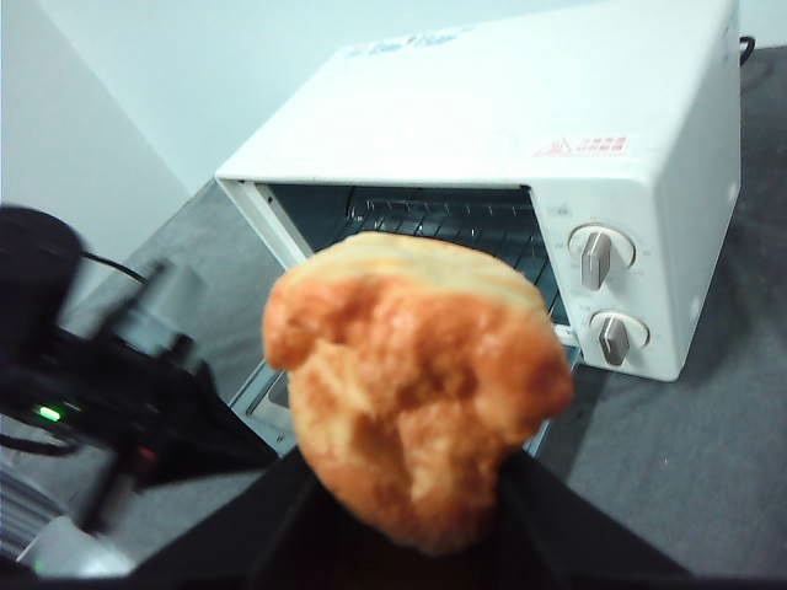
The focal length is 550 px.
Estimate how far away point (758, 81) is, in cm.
59.3
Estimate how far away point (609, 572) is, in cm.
6.6
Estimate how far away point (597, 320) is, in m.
0.363
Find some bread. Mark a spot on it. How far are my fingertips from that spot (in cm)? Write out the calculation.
Where the fingertips would meet: at (407, 426), depth ~ 12.3 cm
Bread: at (416, 344), depth ~ 7.7 cm
Forward = object depth - fingertip depth = 7.7 - 12.3 = -4.6 cm
Right of the fingertips ~ 0.1 cm
Down from the fingertips ~ -2.2 cm
Total distance = sqrt(forward**2 + right**2 + down**2) = sqrt((-4.6)**2 + 0.1**2 + (-2.2)**2) = 5.1 cm
